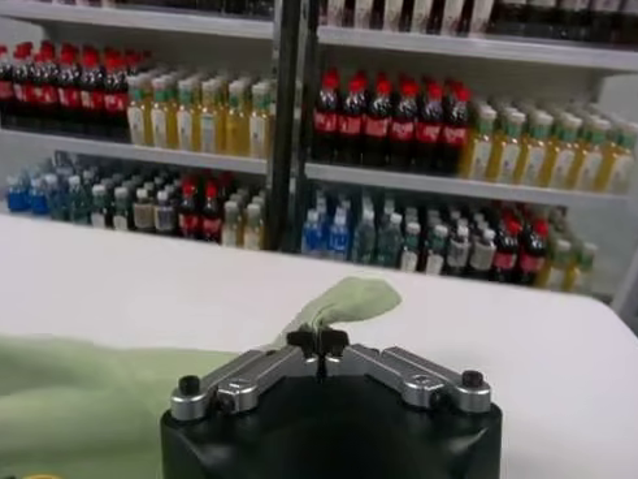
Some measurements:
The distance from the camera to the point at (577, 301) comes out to 50.3cm.
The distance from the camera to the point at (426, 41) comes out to 108.2cm.
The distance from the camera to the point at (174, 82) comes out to 125.5cm.
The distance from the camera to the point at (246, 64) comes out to 144.4cm.
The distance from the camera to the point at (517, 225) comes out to 125.0cm.
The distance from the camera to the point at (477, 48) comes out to 108.0cm.
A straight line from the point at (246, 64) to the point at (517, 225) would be 100.1cm long.
